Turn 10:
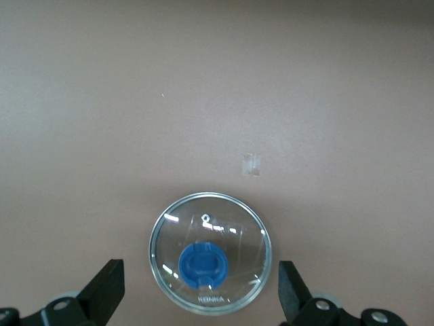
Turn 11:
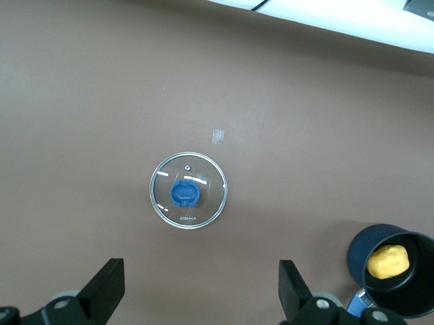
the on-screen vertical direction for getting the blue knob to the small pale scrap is up
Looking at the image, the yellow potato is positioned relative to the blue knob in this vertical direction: down.
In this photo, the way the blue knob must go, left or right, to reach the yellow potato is right.
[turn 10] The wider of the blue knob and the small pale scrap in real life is the blue knob.
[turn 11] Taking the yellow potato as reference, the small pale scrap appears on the left side in the photo.
